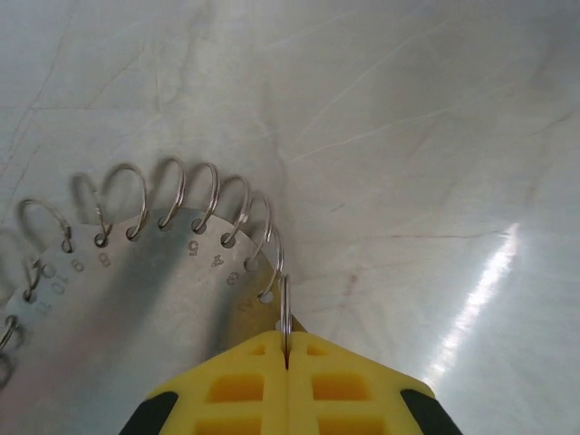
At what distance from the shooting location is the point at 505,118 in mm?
117

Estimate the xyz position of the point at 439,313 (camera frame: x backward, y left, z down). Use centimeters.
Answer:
(-11.5, -5.1, 3.1)

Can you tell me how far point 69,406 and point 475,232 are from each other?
141mm

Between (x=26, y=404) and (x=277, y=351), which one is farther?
(x=26, y=404)

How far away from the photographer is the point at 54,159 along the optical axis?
11.3 centimetres

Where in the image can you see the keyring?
(143, 207)

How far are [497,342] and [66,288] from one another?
139 mm

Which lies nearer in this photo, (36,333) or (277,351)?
(277,351)

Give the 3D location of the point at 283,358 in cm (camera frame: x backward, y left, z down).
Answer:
(-7.6, 0.0, 3.0)

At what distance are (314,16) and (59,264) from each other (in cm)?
11.3

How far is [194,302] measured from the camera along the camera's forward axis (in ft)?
0.360

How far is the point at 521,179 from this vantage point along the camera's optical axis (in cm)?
11.6

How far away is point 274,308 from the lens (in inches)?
4.40

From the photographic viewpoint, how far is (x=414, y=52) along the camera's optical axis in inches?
4.57

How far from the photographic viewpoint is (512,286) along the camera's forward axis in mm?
116

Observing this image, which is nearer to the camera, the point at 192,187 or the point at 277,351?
the point at 277,351

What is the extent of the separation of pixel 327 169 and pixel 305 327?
51 millimetres

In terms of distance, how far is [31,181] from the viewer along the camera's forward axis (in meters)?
0.112
